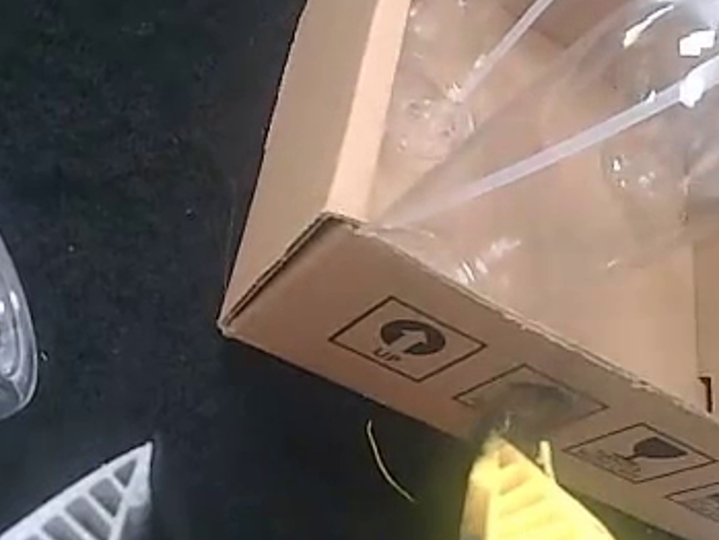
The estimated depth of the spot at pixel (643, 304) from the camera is 28.0cm.
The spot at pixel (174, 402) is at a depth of 19.0cm.
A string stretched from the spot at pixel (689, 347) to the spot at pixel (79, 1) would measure 19.2cm.
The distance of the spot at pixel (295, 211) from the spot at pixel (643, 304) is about 13.9cm.
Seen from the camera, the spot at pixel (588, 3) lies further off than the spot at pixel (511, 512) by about 18.2cm.
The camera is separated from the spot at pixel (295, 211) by 17.9cm.
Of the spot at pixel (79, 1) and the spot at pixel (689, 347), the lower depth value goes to the spot at pixel (79, 1).
